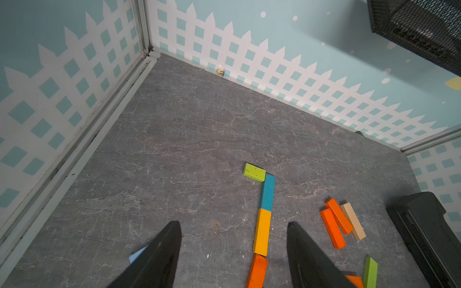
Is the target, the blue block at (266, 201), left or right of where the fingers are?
right

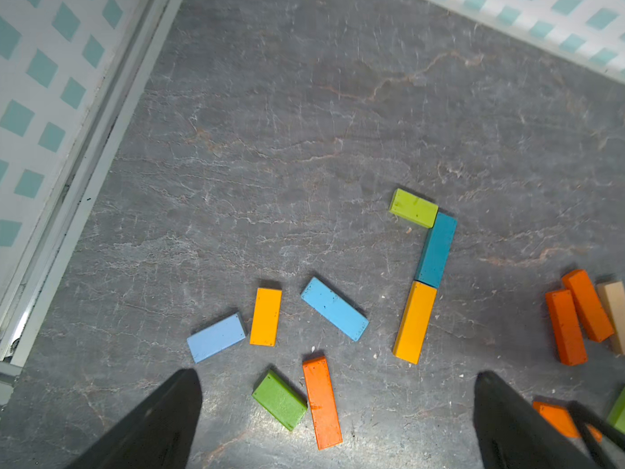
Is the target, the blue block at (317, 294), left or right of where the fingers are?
left

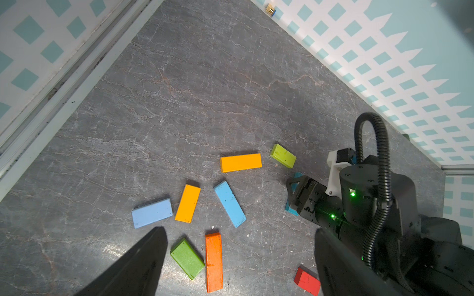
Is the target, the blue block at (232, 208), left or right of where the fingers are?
left

